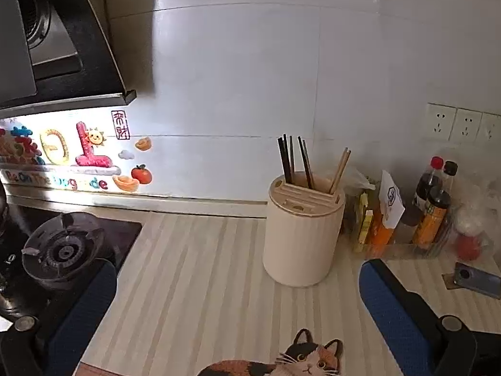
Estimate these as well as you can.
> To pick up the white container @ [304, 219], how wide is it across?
133 millimeters
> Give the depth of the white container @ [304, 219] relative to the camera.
Roughly 465 millimeters from the viewpoint.
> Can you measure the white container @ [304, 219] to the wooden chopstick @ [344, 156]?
About 132 millimeters apart.
